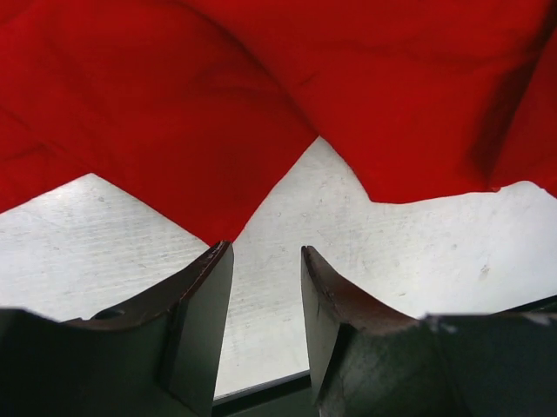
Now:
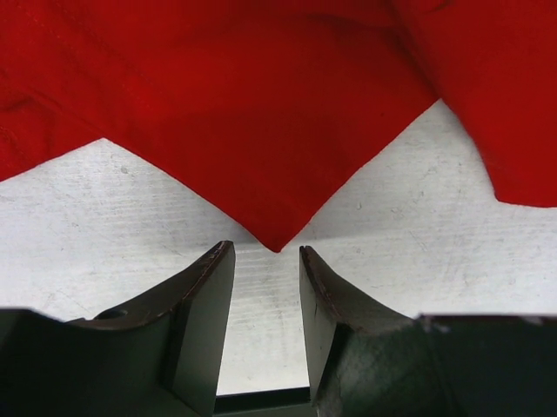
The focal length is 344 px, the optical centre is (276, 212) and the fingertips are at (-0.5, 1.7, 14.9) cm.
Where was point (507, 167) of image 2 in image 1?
[371, 176]
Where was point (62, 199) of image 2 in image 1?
[47, 227]
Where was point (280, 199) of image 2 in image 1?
[222, 212]
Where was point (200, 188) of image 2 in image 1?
[162, 208]
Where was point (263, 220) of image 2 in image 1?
[211, 230]
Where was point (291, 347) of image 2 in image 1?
[242, 344]
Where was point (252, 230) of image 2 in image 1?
[204, 239]
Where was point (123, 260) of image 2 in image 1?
[96, 276]
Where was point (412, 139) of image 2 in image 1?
[307, 163]
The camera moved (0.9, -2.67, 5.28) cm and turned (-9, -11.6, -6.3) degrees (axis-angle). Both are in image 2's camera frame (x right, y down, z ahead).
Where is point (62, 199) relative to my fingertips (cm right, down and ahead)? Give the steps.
Match in image 1: (47, 227)
Lens distortion: small
With the camera's turn undone = (47, 227) rotated by (9, 11.6, 6.3) degrees = (137, 155)
Parallax in x = 137 − 62 = 75 px
Pixels from centre = 137 − 276 = -139 px
Depth = (focal length × move right − pixels from centre × move ahead) ÷ parallax = (344 × 0.9 − (-139) × 5.28) ÷ 75 = (309.6 − (-733.92)) ÷ 75 = 1043.52 ÷ 75 = 13.9 cm
Right of the camera ≈ -8.8 cm
Down from the camera ≈ -0.5 cm
Offset = (right, down, depth) − fingertips = (-8.8, -0.5, 13.9) − (-0.5, 1.7, 14.9) = (-8.3, -2.2, -1.0) cm
Between the fingers? no
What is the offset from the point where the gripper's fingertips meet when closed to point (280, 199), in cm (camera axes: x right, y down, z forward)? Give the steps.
Match in image 1: (222, 212)
Lens distortion: small
With the camera's turn undone = (222, 212) rotated by (9, 11.6, 6.3) degrees = (295, 156)
Parallax in y = 156 − 199 = -43 px
Pixels from centre = 156 − 212 = -56 px
Depth = (focal length × move down − pixels from centre × move ahead) ÷ parallax = (344 × (-2.67) − (-56) × 5.28) ÷ (-43) = (-918.48 − (-295.68)) ÷ (-43) = -622.8 ÷ (-43) = 14.5 cm
Right of the camera = (x − centre x) × depth ÷ focal length = (280 − 276) × 14.5 ÷ 344 = 0.2 cm
Down from the camera = (y − centre y) × depth ÷ focal length = (199 − 212) × 14.5 ÷ 344 = -0.5 cm
Offset = (right, down, depth) − fingertips = (0.2, -0.5, 14.5) − (-0.5, 1.7, 14.9) = (0.7, -2.2, -0.4) cm
Between the fingers? maybe
